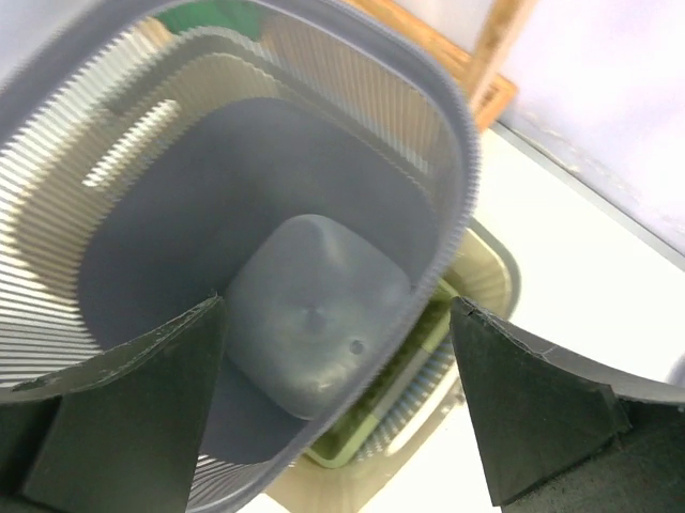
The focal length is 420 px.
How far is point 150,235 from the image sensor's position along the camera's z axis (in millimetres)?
371

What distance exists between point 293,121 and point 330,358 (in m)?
0.245

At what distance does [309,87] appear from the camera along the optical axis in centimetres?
29.8

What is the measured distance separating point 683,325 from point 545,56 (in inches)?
14.40

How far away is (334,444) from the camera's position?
1.331ft

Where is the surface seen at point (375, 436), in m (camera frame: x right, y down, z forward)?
(0.029, 0.160, 0.371)

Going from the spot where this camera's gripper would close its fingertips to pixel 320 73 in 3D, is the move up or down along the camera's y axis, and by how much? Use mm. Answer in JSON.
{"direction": "up", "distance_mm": 136}

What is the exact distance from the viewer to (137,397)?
3.25 inches

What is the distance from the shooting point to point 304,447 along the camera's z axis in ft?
0.530

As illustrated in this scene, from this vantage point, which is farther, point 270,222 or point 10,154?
point 270,222

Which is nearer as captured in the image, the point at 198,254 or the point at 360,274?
the point at 198,254

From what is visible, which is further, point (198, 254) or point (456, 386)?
point (198, 254)

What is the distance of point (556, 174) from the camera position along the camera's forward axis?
55.2cm

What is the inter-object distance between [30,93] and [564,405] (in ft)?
1.107

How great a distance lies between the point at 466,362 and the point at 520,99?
0.506m

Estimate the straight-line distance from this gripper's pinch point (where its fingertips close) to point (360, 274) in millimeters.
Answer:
317

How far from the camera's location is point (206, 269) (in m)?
0.443

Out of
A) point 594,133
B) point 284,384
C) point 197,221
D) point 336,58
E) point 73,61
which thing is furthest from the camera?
point 594,133

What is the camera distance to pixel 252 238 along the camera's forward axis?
47.8 cm

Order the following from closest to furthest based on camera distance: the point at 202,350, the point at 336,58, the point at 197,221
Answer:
1. the point at 202,350
2. the point at 336,58
3. the point at 197,221

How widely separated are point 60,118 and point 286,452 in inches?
11.14

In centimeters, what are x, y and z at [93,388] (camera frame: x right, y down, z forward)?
(-4.3, 2.2, 7.1)

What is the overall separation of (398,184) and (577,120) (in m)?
0.317

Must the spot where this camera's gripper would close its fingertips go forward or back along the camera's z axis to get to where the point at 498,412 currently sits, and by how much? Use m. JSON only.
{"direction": "back", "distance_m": 0.046}

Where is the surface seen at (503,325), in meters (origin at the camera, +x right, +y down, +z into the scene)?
(0.044, 0.018, 0.114)

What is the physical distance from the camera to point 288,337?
1.509 feet

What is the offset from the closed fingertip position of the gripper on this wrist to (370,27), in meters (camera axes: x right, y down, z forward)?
(0.015, -0.127, 0.049)
